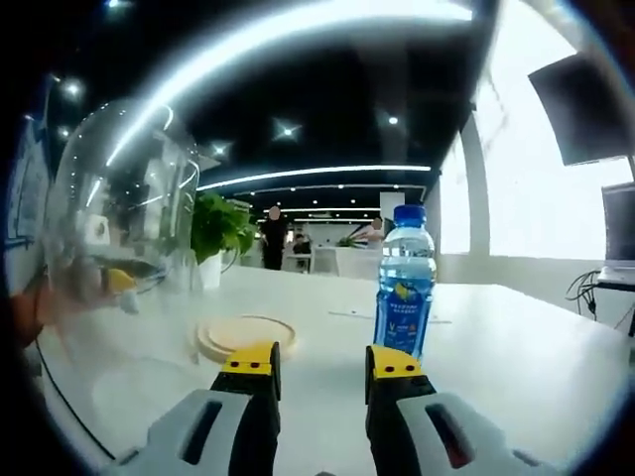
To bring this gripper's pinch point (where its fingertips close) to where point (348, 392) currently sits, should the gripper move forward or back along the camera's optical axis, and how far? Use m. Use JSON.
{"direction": "forward", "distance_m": 0.056}

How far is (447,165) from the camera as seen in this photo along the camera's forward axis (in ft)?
11.43

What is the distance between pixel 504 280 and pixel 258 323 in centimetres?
204.2

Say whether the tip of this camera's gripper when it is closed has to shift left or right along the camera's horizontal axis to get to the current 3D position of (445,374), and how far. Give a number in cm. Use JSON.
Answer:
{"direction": "right", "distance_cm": 14.1}

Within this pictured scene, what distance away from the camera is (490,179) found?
1.72 meters

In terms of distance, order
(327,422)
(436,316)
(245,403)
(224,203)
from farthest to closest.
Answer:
(224,203) > (436,316) > (327,422) > (245,403)

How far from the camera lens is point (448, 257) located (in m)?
3.21

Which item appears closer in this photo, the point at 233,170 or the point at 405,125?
the point at 405,125

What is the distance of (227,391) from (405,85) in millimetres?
3118

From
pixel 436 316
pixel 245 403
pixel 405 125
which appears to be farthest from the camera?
pixel 405 125

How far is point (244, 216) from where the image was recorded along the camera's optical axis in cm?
62.1

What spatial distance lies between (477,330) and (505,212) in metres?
1.86

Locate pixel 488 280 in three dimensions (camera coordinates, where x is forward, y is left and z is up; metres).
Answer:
(1.697, -1.705, -0.377)

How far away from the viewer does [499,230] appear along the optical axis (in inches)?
61.67

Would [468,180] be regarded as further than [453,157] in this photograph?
No

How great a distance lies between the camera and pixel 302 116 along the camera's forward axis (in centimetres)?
275.9

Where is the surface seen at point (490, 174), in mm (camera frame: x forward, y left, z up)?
(1705, -1828, 783)

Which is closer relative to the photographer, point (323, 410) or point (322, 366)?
point (323, 410)

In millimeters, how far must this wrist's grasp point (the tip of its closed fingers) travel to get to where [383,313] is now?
110

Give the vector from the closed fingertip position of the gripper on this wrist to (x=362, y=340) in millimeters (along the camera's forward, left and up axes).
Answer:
(201, -51, -110)

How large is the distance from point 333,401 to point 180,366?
188mm

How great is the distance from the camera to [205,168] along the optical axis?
371.0 cm

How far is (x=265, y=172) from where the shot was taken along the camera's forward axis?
4398mm

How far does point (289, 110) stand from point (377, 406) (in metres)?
3.32

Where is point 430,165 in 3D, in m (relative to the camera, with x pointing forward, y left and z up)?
(4.010, -2.299, 1.757)

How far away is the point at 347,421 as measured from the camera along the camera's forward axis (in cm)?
13.6

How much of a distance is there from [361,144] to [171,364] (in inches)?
156.16
